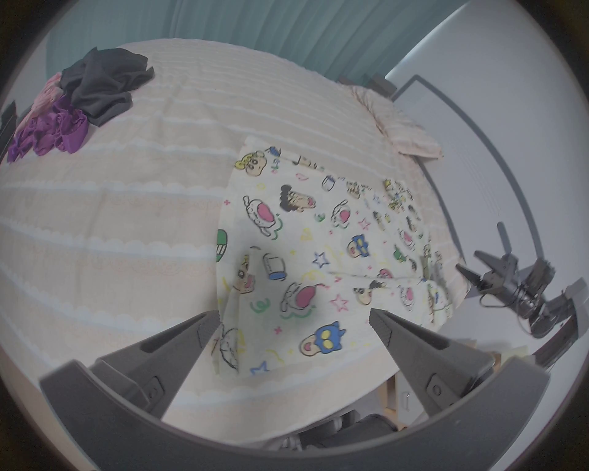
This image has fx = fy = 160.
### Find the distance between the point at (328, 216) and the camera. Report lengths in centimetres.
25.5 centimetres.

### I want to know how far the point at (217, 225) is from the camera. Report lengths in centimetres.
17.5 centimetres.

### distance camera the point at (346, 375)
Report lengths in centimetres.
16.6 centimetres.

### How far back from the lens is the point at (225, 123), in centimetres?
24.0 centimetres.

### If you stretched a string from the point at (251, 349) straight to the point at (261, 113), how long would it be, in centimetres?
41.3 centimetres.

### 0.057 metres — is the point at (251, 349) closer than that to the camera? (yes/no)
No.

